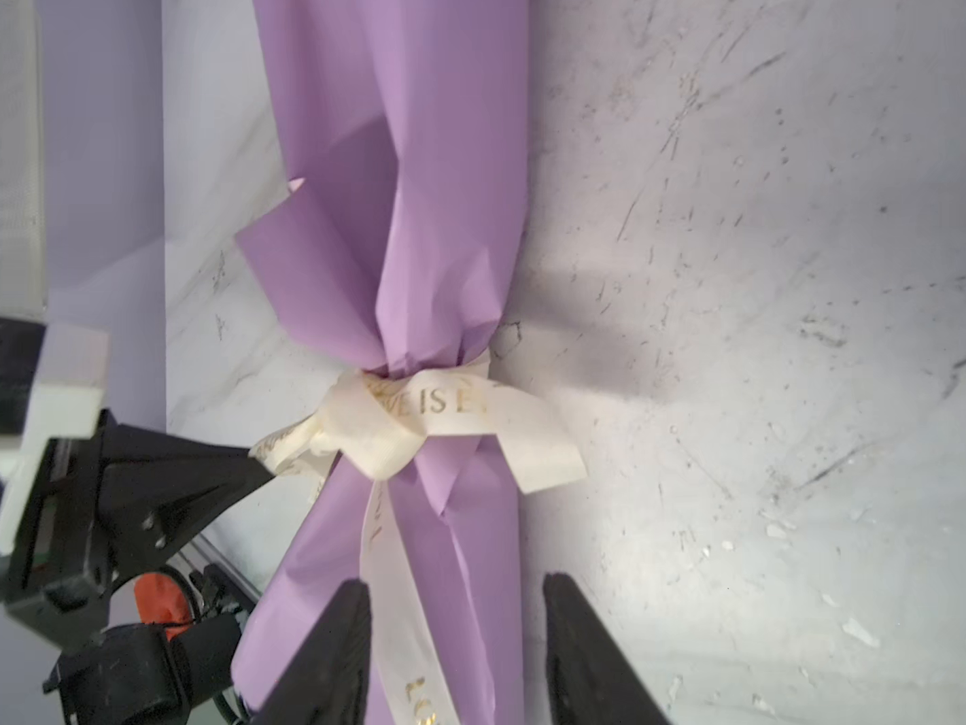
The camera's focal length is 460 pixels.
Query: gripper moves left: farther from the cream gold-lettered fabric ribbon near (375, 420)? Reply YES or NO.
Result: NO
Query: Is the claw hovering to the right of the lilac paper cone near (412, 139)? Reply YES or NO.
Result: YES
